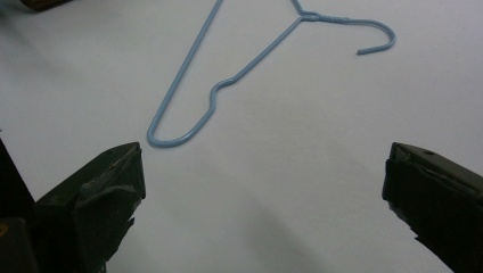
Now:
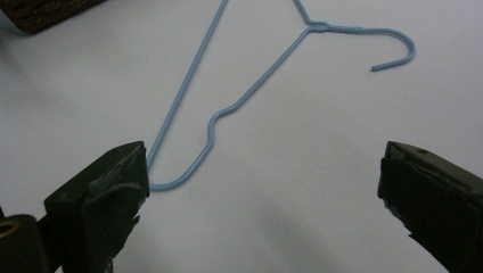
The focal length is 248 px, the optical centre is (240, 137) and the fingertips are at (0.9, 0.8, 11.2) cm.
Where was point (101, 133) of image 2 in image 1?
[109, 98]
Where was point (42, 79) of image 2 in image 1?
[49, 50]
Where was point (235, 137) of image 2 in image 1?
[234, 104]
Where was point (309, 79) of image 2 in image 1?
[301, 59]
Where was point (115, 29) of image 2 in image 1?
[120, 10]
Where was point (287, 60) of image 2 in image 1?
[281, 42]
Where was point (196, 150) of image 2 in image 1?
[198, 114]
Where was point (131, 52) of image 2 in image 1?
[136, 31]
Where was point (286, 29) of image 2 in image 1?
[280, 17]
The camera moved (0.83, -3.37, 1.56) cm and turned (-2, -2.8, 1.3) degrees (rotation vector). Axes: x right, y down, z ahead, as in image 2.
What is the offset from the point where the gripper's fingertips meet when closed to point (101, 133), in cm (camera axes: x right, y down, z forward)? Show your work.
In image 1: (109, 98)
Lens distortion: small
With the camera's turn undone = (109, 98) rotated by (2, 2.8, -1.3) degrees = (122, 93)
Parallax in y = 93 - 133 = -40 px
Pixels from centre = 93 - 137 = -44 px
Depth = (focal length * move down - pixels from centre * move ahead) / parallax = (248 * (-3.37) - (-44) * 1.56) / (-40) = (-835.76 - (-68.64)) / (-40) = -767.12 / (-40) = 19.2 cm
Right of the camera = (x - centre x) * depth / focal length = (101 - 240) * 19.2 / 248 = -10.8 cm
Down from the camera = (y - centre y) * depth / focal length = (133 - 137) * 19.2 / 248 = -0.3 cm
Offset = (right, down, depth) - fingertips = (-10.8, -0.3, 19.2) - (0.9, 0.8, 11.2) = (-11.7, -1.1, 8.0) cm
Would the fingertips close on that exact spot? no
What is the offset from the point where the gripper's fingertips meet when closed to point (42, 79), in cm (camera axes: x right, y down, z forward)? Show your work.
In image 1: (49, 50)
Lens distortion: small
With the camera's turn undone = (49, 50) rotated by (2, 2.8, -1.3) degrees = (63, 48)
Parallax in y = 48 - 79 = -31 px
Pixels from centre = 48 - 137 = -89 px
Depth = (focal length * move down - pixels from centre * move ahead) / parallax = (248 * (-3.37) - (-89) * 1.56) / (-31) = (-835.76 - (-138.84)) / (-31) = -696.92 / (-31) = 22.5 cm
Right of the camera = (x - centre x) * depth / focal length = (42 - 240) * 22.5 / 248 = -18.0 cm
Down from the camera = (y - centre y) * depth / focal length = (79 - 137) * 22.5 / 248 = -5.3 cm
Offset = (right, down, depth) - fingertips = (-18.0, -5.3, 22.5) - (0.9, 0.8, 11.2) = (-18.9, -6.1, 11.3) cm
Would the fingertips close on that exact spot? no
